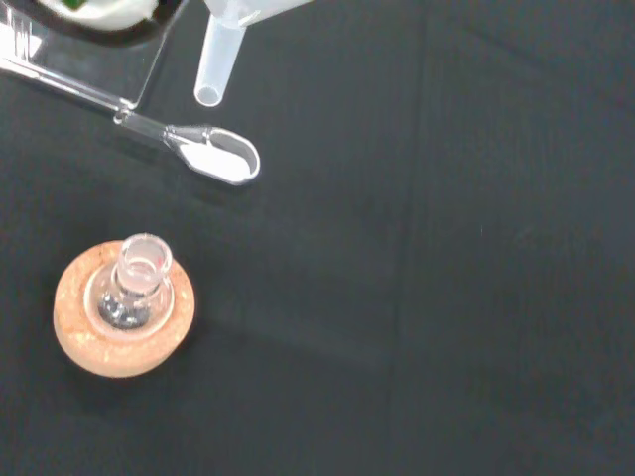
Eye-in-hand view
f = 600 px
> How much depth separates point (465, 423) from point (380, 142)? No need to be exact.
Approximately 3 inches
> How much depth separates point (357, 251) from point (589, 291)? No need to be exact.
Approximately 4 inches
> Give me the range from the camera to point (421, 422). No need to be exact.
Approximately 17 inches
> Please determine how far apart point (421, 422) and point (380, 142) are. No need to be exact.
Approximately 9 inches
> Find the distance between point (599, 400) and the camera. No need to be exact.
Approximately 20 inches
